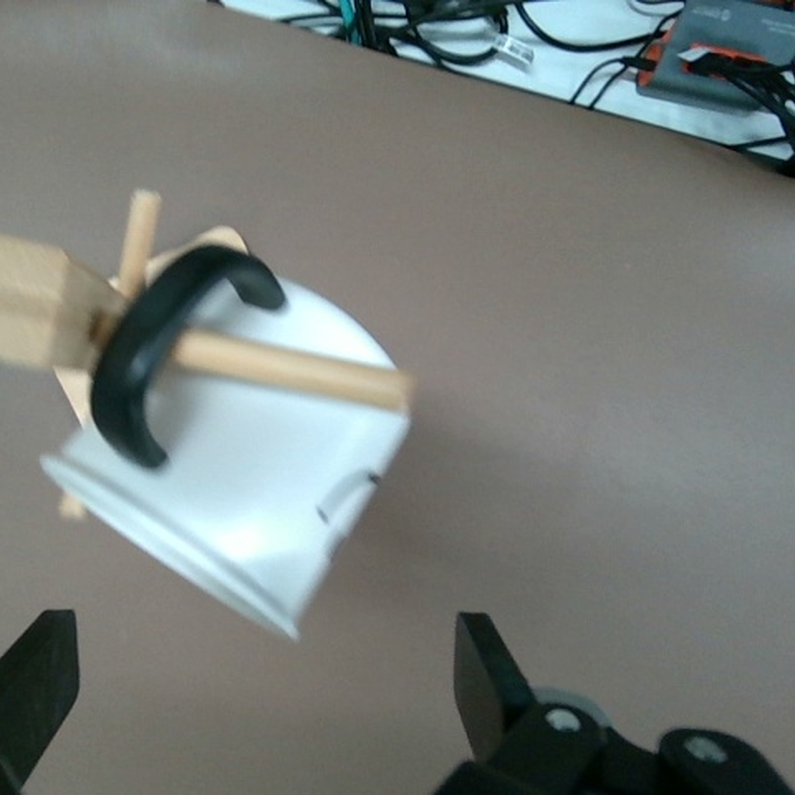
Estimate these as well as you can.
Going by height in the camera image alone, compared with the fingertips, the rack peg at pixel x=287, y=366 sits higher.
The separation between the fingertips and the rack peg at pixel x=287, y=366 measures 7cm.
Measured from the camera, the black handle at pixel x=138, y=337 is 15cm away.
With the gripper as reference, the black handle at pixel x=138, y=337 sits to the left.
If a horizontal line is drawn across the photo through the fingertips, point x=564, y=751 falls below it.
